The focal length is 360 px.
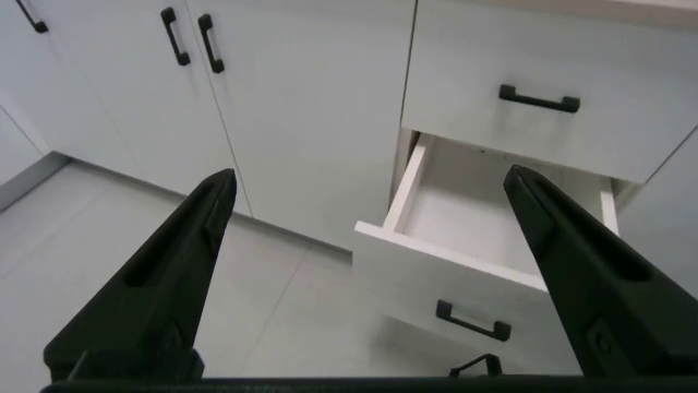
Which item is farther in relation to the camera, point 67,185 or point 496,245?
point 67,185

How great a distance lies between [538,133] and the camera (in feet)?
1.738

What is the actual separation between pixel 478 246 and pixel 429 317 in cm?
18.3

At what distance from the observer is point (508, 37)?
0.454m

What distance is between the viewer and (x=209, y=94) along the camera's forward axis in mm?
715

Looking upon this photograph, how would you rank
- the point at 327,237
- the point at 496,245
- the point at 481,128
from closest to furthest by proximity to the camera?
the point at 481,128 < the point at 496,245 < the point at 327,237

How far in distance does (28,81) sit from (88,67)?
0.938 feet

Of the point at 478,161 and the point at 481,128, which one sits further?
the point at 478,161

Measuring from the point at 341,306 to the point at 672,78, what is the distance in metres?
0.772

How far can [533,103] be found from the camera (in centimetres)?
47.8

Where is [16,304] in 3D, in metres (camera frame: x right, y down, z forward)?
(-0.879, 0.265, 0.939)

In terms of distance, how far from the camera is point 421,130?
59.4 centimetres

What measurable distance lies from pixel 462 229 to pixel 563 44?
1.150 ft

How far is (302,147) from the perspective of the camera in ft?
2.373

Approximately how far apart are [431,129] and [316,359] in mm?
601

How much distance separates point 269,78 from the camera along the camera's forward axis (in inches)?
24.88

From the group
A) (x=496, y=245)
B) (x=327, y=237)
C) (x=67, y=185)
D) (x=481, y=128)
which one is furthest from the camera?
(x=67, y=185)

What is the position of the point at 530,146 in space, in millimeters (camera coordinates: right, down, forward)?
(281, -88, 549)

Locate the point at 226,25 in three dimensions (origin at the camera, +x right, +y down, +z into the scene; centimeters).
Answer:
(-20.5, -29.7, 59.0)

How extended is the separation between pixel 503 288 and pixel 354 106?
368 mm

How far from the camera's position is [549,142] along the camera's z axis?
21.02 inches

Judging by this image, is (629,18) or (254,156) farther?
(254,156)

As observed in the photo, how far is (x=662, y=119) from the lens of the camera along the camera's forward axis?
458 millimetres
